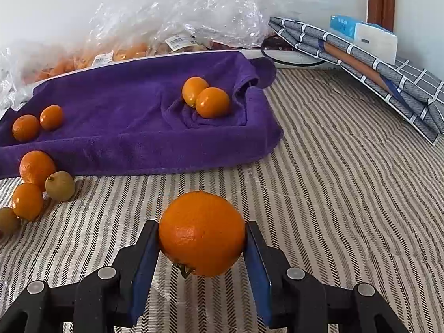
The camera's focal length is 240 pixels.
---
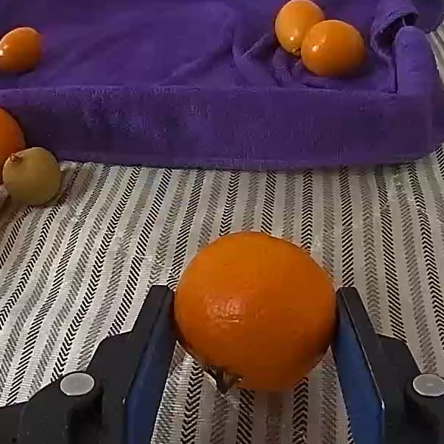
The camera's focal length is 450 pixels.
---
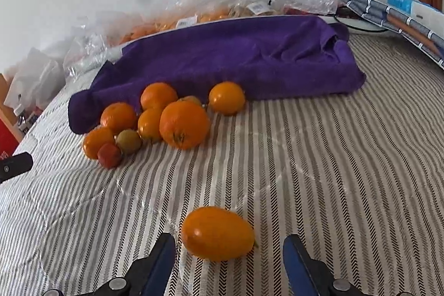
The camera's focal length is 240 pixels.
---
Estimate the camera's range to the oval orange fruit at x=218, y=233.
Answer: approximately 12.3 cm
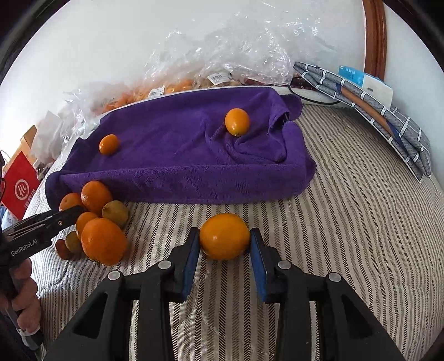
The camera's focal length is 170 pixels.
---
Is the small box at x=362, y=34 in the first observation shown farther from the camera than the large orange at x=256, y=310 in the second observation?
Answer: yep
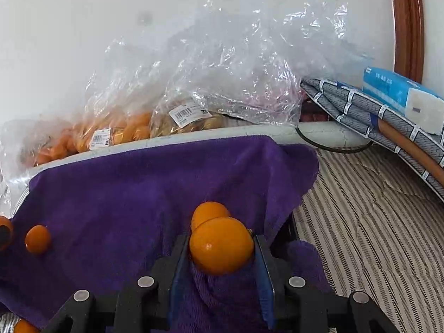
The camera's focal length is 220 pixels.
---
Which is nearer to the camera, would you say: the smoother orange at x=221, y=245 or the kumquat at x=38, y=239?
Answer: the smoother orange
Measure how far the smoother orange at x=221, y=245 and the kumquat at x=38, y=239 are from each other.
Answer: approximately 20.9 cm
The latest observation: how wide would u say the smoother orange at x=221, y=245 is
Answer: approximately 3.2 cm
